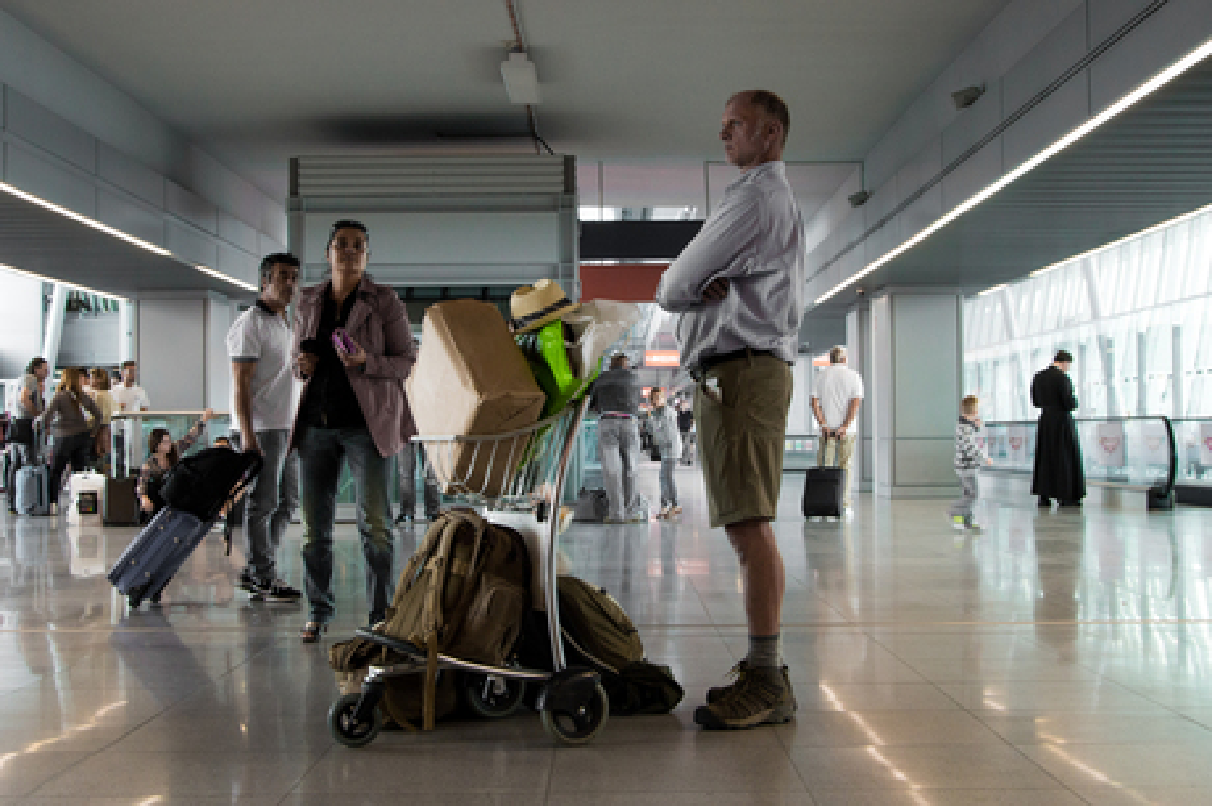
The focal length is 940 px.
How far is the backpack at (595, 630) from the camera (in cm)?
276.2
